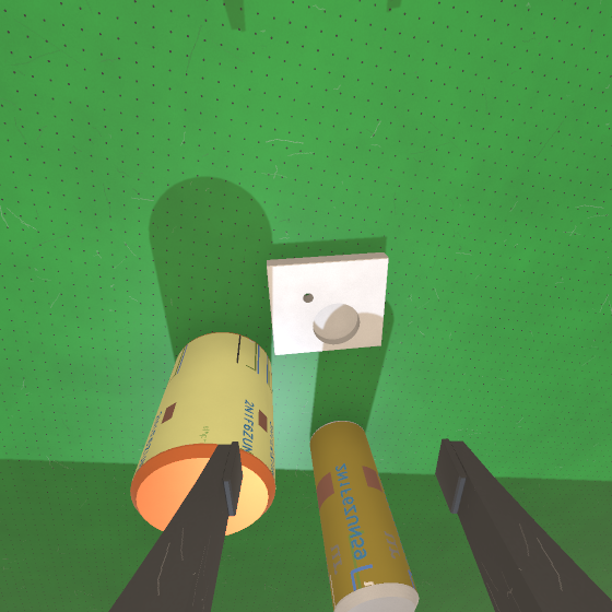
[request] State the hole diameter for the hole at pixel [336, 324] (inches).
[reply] 1.4 in
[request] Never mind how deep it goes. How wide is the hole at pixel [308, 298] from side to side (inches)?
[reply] 0.3 in
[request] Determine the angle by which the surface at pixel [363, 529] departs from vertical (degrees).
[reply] 0 deg
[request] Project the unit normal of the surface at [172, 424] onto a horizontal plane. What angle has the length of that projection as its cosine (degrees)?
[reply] 0 deg
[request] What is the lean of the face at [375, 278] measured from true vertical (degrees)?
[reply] 90 deg
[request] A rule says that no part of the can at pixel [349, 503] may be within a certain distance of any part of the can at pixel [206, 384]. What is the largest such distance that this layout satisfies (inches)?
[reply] 2.6 in
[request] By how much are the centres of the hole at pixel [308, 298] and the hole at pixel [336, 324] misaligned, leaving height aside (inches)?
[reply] 1.2 in
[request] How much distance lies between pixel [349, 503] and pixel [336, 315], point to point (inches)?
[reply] 5.3 in
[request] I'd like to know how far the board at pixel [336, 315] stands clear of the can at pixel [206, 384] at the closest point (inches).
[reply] 0.3 in
